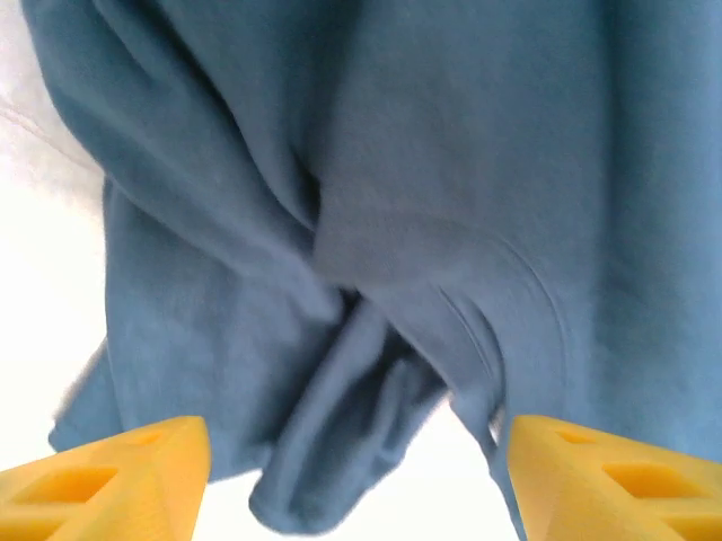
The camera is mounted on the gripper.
Does the blue shirt at column 340, row 441 appear closer to the camera than the spot at pixel column 115, row 320 in this picture?
no

Range to the spot at pixel column 223, row 369? Use millimetres. Digits only.
146

How far is the spot at pixel column 156, row 338 from me, looking through this camera? Use millimetres. Digits only.
134

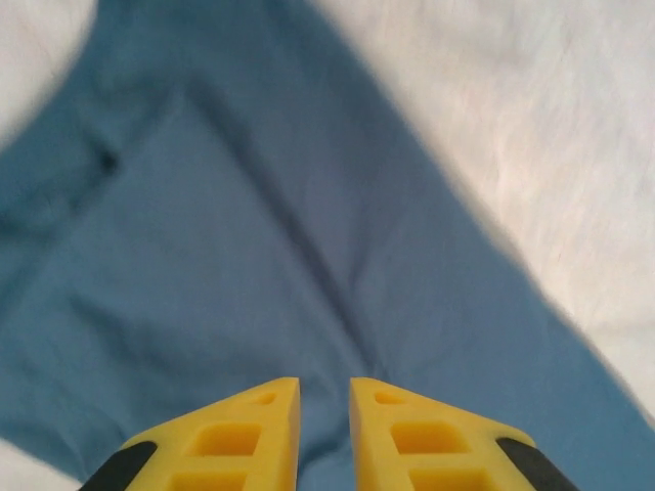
Does the spot at pixel column 220, row 349 appear closer to the camera than the spot at pixel column 482, row 393 in this picture?
yes

Range to the spot at pixel column 608, row 442? Use millimetres. Digits only.
268

How far is the blue cloth at column 257, row 226 from me, looking through this camera? Use millimetres. Digits only.
186

